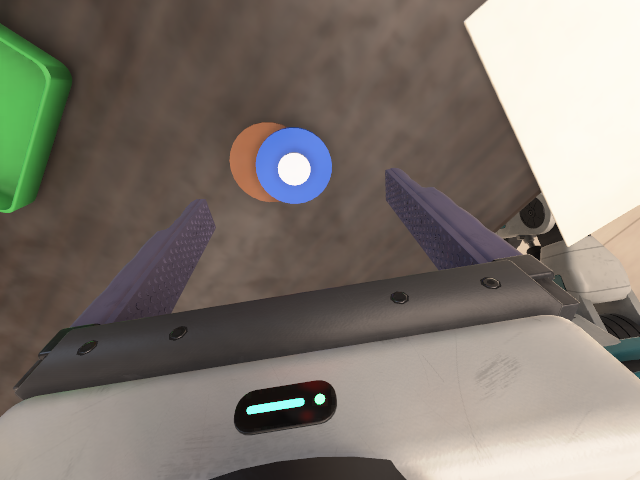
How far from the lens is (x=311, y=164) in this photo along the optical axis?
9.60 inches

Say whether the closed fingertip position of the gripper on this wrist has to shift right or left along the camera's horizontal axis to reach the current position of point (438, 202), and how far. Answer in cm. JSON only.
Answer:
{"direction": "right", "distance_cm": 7.5}

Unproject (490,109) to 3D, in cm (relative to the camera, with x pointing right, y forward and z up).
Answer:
(14.7, 24.3, 11.3)

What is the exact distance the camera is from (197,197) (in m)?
0.261

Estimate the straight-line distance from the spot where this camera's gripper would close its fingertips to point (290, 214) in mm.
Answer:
72

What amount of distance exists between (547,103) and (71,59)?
14.85 inches

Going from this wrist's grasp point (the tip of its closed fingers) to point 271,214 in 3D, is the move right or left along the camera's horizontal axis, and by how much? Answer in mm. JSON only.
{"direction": "left", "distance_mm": 32}

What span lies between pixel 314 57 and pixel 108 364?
22.9cm

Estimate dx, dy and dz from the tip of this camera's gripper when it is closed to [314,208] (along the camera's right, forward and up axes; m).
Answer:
(0.011, 0.070, 0.001)

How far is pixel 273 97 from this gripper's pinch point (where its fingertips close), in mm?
89

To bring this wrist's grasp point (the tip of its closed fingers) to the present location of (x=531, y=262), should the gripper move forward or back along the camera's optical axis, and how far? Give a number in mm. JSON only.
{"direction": "back", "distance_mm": 114}

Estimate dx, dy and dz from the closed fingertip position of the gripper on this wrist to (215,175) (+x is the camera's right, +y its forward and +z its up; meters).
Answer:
(-0.078, 0.047, 0.028)

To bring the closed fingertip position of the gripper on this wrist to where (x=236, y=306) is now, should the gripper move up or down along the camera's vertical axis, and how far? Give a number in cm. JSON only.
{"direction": "down", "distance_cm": 4.9}

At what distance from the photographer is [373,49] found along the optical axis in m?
0.214

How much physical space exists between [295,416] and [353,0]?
25.2cm

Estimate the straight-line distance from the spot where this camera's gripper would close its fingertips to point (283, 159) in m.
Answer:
0.051

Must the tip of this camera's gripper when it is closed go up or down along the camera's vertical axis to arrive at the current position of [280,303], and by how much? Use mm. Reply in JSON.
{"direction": "down", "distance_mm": 47}

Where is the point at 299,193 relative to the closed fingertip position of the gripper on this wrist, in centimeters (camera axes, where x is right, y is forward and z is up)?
(-0.3, 5.0, 1.3)

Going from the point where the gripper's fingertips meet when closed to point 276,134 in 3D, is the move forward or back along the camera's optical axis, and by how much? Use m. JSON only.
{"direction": "forward", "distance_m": 0.024}

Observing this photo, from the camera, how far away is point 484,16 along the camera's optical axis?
207 mm
